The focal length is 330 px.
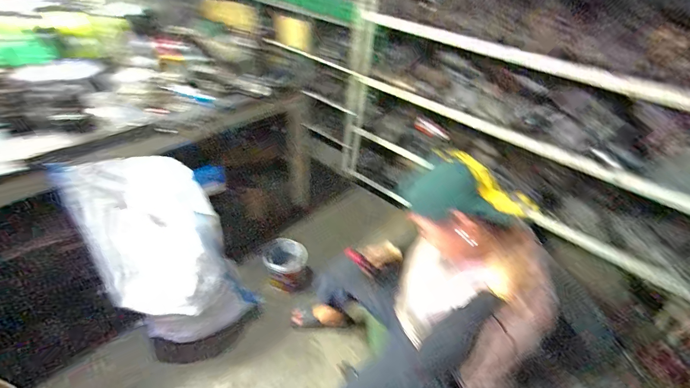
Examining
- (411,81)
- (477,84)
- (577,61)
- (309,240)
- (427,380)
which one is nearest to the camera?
(427,380)

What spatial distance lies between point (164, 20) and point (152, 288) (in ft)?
4.046

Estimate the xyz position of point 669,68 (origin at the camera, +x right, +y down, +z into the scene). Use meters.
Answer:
(1.196, -0.464, 1.205)

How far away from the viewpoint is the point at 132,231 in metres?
1.182

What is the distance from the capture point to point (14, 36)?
4.325 ft

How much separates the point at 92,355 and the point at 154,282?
0.466 m

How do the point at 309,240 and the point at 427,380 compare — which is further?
the point at 309,240

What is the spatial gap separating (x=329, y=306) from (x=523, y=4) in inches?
59.97

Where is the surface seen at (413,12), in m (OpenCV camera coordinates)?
(0.359, -0.956, 1.727)

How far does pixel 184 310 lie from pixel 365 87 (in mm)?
1606

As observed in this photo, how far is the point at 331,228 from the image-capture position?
2.205 meters

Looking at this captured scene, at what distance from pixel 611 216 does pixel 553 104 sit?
21.93 inches

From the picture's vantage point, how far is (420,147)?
6.589 feet

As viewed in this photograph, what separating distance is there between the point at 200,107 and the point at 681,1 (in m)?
1.801

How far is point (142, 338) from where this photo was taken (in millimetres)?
1394

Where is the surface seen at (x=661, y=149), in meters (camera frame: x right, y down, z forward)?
(1.252, -0.175, 1.294)

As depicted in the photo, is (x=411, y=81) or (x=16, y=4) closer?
(x=16, y=4)

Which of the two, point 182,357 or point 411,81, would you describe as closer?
point 182,357

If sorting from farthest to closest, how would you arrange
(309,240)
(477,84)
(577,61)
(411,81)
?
(309,240) > (411,81) > (477,84) > (577,61)

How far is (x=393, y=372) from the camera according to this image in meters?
1.257

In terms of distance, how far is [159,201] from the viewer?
46.60 inches

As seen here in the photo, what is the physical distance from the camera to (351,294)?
4.685 feet

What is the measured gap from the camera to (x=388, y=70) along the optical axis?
2015 mm
